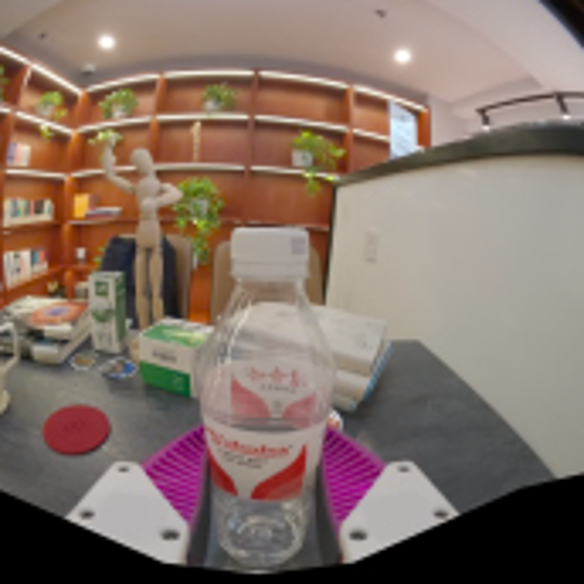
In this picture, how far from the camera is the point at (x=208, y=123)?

2085 millimeters.

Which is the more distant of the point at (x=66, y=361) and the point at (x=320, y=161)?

The point at (x=320, y=161).

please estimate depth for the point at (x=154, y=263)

401 millimeters.

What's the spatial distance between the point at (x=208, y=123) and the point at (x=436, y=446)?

2523 millimeters.

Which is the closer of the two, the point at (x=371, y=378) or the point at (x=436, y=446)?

The point at (x=436, y=446).

